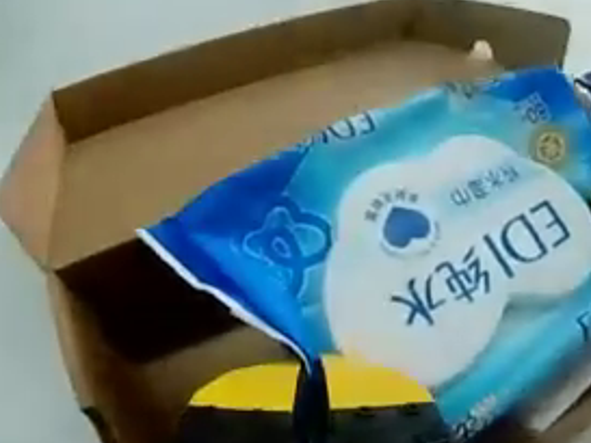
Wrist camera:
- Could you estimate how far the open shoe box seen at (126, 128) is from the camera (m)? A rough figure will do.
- 0.29 meters.
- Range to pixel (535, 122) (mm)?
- 166 millimeters.
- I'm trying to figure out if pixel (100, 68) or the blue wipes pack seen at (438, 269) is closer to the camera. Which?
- The blue wipes pack seen at (438, 269).
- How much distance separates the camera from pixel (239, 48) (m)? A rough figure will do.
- 0.31 meters.
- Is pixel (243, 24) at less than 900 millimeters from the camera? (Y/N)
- Y.
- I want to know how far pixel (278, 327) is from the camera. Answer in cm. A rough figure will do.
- 12 centimeters.
